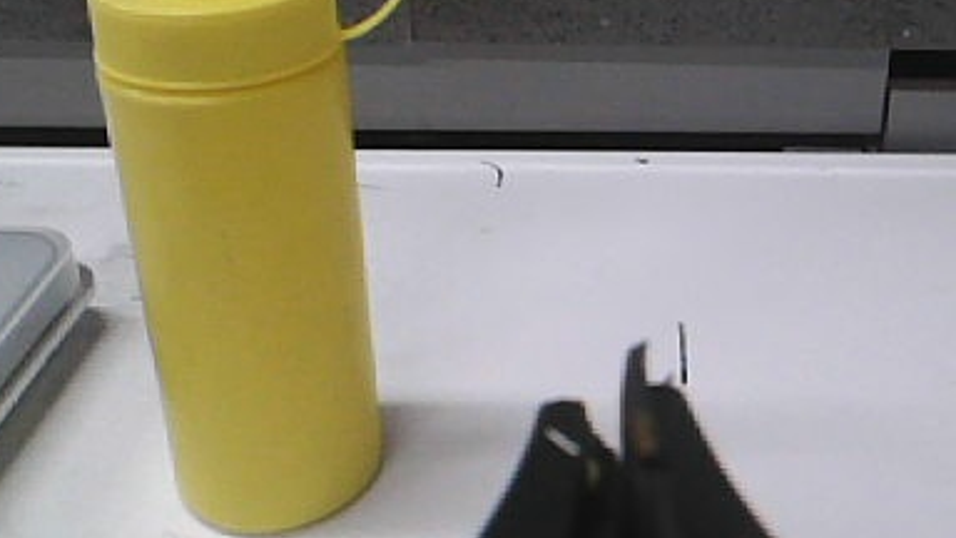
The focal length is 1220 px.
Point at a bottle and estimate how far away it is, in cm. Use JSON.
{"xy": [220, 38], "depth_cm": 29.8}
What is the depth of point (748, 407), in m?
0.421
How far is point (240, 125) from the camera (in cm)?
30.8
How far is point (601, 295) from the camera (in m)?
0.484
